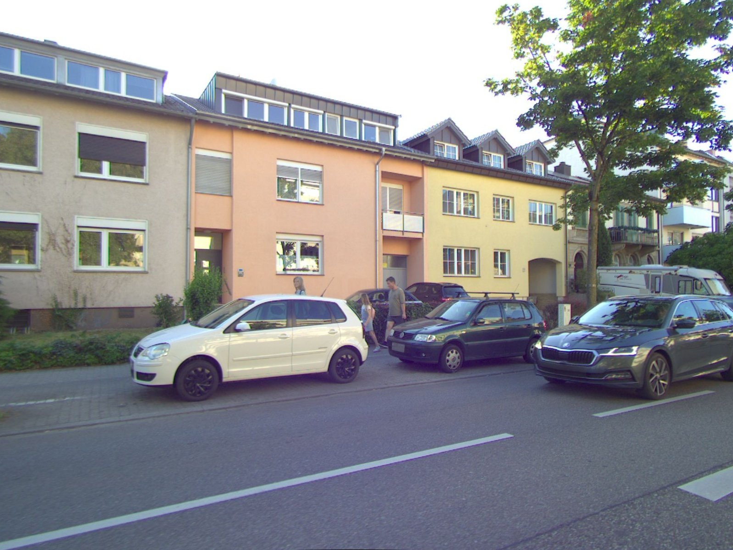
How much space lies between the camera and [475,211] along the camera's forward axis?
2489cm

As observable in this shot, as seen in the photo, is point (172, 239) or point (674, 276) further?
point (674, 276)

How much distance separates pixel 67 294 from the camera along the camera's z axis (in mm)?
14928

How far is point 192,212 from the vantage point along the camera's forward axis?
17123 millimetres

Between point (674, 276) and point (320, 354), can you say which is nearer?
point (320, 354)

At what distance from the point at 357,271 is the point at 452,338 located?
1197cm

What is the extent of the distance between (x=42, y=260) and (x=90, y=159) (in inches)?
244

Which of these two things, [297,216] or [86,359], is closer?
[86,359]

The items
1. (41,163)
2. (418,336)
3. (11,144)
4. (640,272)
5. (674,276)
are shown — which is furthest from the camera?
(640,272)

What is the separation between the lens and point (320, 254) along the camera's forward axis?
784 inches

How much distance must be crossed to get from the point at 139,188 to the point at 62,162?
2.42 meters

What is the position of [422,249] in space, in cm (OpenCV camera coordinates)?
(281, -123, 2280)

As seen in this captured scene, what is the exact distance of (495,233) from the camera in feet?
83.8

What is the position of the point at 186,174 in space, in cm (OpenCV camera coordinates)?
(-679, -363, 1689)

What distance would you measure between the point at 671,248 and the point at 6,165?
34.2m

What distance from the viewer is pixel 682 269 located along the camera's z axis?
79.6 feet

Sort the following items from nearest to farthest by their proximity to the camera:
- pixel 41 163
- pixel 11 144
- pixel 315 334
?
pixel 315 334
pixel 41 163
pixel 11 144

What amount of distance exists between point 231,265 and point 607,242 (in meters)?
23.9

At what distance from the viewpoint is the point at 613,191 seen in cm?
1192

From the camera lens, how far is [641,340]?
665cm

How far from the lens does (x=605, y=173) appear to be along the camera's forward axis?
13700mm

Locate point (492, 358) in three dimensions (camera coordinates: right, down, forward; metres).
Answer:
(2.84, 1.80, 10.22)

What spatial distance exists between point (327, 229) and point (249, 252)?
12.2 ft
